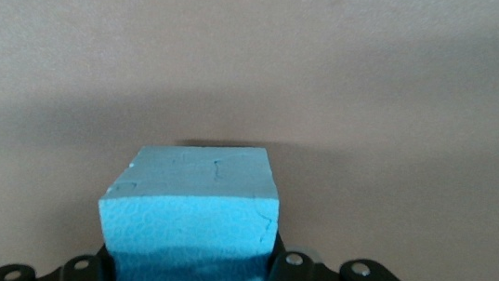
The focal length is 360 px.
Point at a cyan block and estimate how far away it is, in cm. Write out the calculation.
Location: (190, 213)
Endpoints: (102, 230), (276, 230)
Apparent size = 276 - 102 = 174 px
Physical size ~ 5.5 cm
Distance = focal length * physical size / apparent size = 360 * 5.5 / 174 = 11.4 cm
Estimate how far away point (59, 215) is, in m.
0.205
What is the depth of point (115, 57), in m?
0.188
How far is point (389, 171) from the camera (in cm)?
18.2
